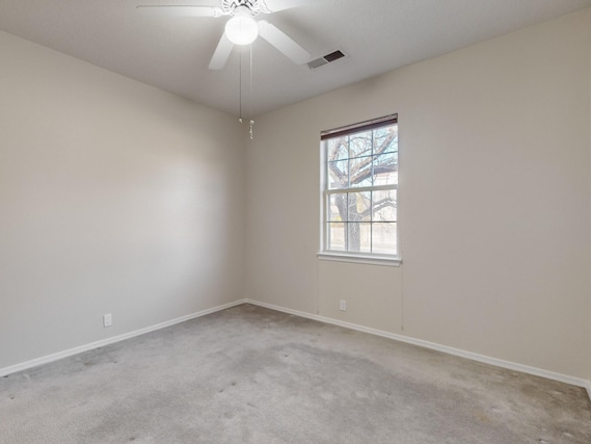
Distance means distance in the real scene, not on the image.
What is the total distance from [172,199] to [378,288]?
2563mm

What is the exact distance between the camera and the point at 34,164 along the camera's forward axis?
248 cm

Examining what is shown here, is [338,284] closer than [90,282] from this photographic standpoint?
No

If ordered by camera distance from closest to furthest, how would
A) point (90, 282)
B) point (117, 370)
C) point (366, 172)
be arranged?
point (117, 370), point (90, 282), point (366, 172)

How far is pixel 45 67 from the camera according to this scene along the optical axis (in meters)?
2.54

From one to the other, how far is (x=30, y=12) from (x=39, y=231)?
1662mm

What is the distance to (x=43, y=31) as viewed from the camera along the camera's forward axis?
2.34m

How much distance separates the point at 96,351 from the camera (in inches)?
107

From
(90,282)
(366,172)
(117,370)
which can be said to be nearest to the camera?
(117,370)

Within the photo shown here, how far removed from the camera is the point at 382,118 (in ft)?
10.3

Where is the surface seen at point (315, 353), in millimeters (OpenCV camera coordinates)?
(179, 1199, 2719)

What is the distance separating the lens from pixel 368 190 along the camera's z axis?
3.32 m

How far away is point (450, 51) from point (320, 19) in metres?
1.29

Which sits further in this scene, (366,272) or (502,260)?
(366,272)

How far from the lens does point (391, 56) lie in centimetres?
276

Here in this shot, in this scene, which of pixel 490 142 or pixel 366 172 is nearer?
pixel 490 142

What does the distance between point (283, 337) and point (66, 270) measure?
2.13 metres

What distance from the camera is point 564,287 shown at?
224cm

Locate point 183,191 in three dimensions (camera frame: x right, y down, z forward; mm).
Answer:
(-1377, -369, 3615)

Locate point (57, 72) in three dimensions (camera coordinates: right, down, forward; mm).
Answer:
(-2116, -1329, 2607)

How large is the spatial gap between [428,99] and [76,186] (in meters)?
3.40

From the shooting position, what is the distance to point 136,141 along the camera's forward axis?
3175mm

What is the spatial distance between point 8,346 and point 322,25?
3.56 m
